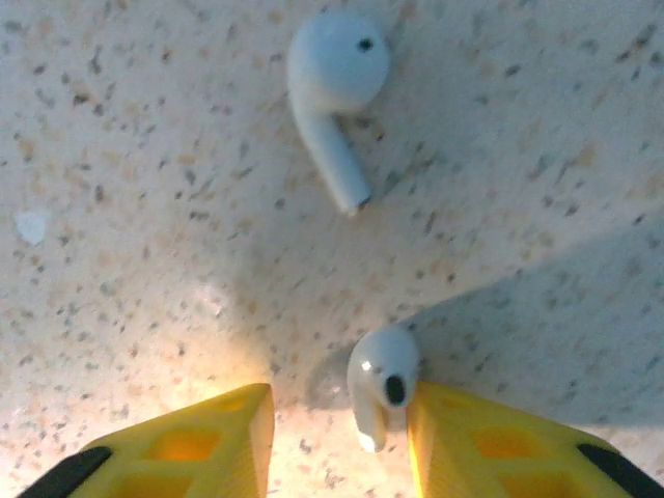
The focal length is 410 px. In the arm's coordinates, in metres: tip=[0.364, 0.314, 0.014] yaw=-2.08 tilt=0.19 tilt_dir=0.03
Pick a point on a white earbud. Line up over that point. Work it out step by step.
White earbud: at (384, 363)
Spot straight below the gripper: (340, 399)
Error right in the image ≈ 0.010 m
Error up in the image ≈ 0.013 m
Image right, in the arm's axes = (cos(yaw), sin(yaw)) = (cos(-2.08), sin(-2.08)) = (-0.487, -0.873)
Image up, in the arm's axes = (-sin(yaw), cos(yaw)) = (0.873, -0.487)
Move = error right × image right + error up × image up = 0.010 × (-0.487, -0.873) + 0.013 × (0.873, -0.487) = (0.006, -0.015) m
New position = tip + move = (0.364, 0.314) + (0.006, -0.015) = (0.370, 0.299) m
Length of the move = √(0.006² + (-0.015)²) = 0.016 m
Already lined up (within 0.02 m)? 0.016 < 0.02, so yes
